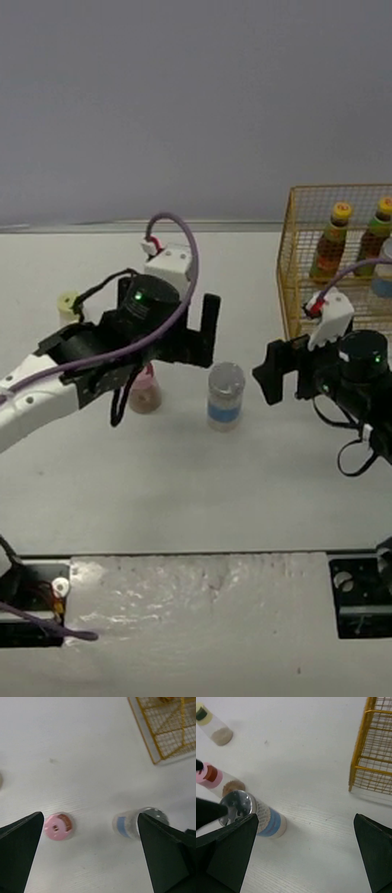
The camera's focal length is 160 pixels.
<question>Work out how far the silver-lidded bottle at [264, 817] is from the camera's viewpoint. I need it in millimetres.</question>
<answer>258 mm</answer>
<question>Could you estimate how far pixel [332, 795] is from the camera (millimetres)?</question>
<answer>348 mm</answer>
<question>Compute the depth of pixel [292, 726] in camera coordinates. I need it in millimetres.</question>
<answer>445 mm</answer>
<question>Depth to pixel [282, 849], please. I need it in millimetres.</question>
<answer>339 mm</answer>
